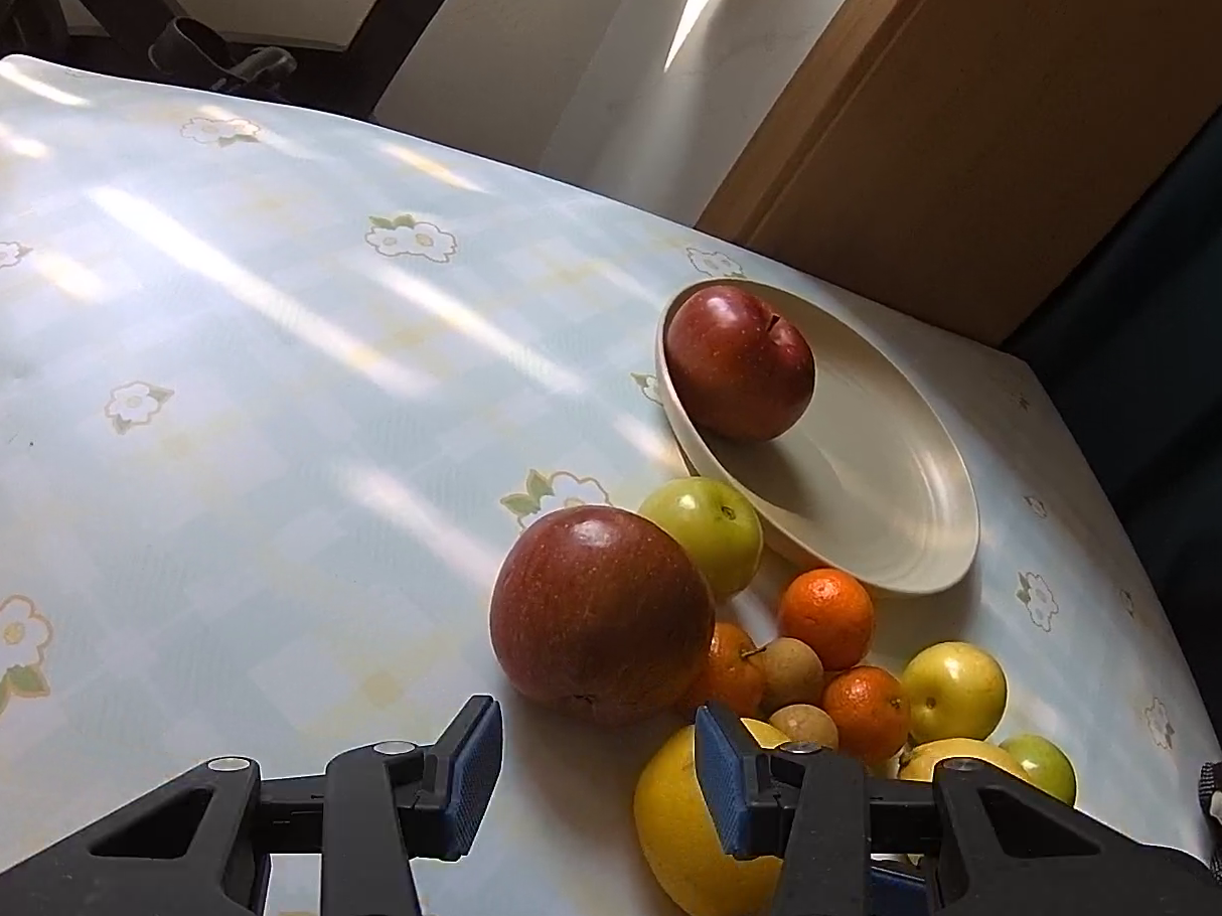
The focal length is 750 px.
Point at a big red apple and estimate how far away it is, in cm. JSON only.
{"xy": [598, 615], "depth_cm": 18.6}
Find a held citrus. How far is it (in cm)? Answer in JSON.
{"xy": [678, 821], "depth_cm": 18.6}
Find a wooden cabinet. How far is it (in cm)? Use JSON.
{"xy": [1011, 56], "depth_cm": 37.8}
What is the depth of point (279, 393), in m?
0.25
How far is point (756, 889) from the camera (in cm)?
17.7
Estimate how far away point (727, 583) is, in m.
0.24
